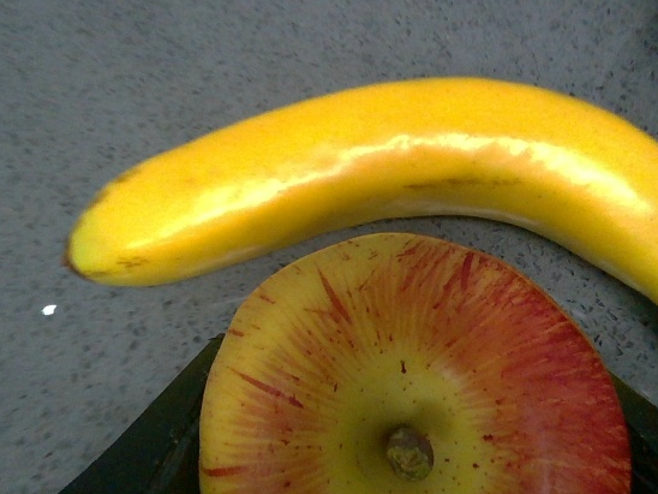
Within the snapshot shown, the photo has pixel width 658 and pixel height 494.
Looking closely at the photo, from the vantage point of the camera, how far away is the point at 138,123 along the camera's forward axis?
18.8 centimetres

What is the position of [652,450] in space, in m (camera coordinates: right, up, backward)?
(0.044, -0.028, -0.064)

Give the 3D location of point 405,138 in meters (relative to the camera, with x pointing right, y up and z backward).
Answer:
(0.021, 0.029, -0.128)

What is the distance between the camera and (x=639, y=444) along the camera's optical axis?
6.6cm

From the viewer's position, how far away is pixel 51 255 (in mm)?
168

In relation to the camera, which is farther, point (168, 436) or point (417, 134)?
point (417, 134)

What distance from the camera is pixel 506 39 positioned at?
0.617 feet

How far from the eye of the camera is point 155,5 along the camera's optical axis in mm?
215

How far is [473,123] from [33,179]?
0.528 feet

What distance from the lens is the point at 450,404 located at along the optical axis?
64 mm

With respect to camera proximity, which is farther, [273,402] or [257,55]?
[257,55]

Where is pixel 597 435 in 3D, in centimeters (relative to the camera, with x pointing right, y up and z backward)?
(3.5, -2.4, -6.1)

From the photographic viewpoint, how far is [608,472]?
60 mm

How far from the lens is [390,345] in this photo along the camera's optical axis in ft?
0.217

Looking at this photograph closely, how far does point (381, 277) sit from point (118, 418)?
0.113 meters

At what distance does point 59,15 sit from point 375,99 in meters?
0.173

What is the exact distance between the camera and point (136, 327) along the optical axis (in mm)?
155

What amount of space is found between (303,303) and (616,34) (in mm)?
188

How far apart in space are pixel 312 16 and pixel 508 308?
0.176 metres

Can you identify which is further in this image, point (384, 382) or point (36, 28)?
point (36, 28)

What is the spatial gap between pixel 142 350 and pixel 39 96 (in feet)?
0.403

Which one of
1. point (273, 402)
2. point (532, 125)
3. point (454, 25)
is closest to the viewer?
point (273, 402)

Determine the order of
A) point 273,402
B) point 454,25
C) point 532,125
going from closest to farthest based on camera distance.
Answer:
point 273,402, point 532,125, point 454,25
